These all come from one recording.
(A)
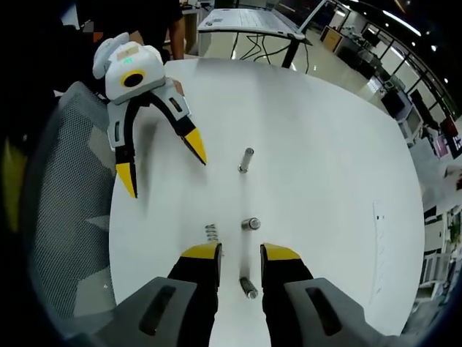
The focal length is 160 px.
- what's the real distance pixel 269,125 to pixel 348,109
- 34.3 cm.
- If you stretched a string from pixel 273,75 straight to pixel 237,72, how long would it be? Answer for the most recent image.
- 10.8 cm.
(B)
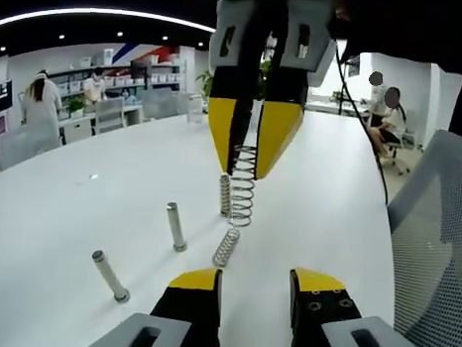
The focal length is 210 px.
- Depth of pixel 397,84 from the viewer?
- 332.5 cm.
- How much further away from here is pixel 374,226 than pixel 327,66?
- 13.7 cm.
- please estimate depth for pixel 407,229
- 21.9 cm.
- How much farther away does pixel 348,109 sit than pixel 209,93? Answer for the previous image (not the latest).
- 5.6 cm.
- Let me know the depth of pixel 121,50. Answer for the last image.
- 444.7 cm.
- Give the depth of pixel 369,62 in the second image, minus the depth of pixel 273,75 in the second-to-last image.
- 328.3 cm.
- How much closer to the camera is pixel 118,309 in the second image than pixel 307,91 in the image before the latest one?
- 22.5 cm.
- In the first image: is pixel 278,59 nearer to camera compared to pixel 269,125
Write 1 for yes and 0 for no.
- 0
